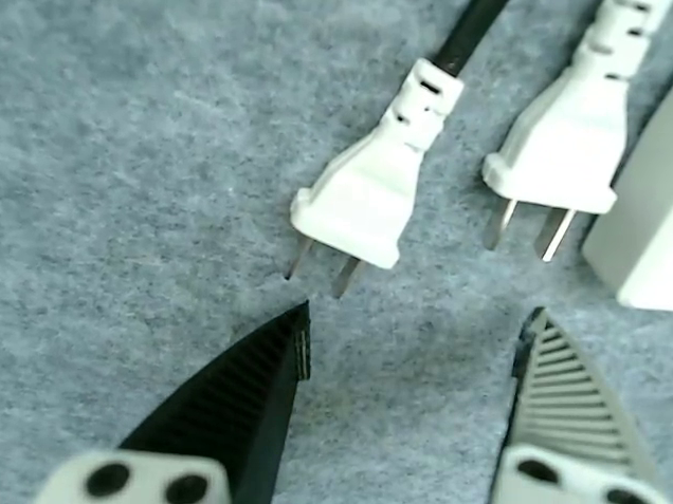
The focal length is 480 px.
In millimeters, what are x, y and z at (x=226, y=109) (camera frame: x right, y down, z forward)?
(-21, -27, 92)

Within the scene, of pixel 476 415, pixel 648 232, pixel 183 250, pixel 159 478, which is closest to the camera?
pixel 159 478

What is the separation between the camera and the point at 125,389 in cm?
14.6

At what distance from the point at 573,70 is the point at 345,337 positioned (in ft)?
0.27

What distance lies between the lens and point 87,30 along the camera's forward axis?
0.271ft

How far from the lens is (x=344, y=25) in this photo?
0.08 metres

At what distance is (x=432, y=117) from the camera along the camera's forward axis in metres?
0.09

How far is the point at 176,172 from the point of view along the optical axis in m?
0.10

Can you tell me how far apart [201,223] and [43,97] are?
0.125ft

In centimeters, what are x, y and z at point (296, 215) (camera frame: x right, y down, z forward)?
(-0.8, -0.7, 9.4)

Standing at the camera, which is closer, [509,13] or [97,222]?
[509,13]

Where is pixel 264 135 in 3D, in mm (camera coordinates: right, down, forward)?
(-14, -23, 95)

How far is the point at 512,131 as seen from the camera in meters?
0.09

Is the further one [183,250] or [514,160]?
[183,250]

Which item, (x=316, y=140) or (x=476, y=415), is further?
(x=476, y=415)

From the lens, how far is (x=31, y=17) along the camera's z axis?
0.08m

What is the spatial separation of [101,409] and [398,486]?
114 millimetres

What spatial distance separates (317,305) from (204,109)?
57 mm

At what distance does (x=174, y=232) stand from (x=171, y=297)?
21mm

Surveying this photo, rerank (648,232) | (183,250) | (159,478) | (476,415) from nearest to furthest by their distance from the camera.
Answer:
(159,478)
(648,232)
(183,250)
(476,415)

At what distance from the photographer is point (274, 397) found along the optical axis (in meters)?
0.10

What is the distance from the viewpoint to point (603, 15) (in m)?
0.08

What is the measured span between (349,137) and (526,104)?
3.4cm
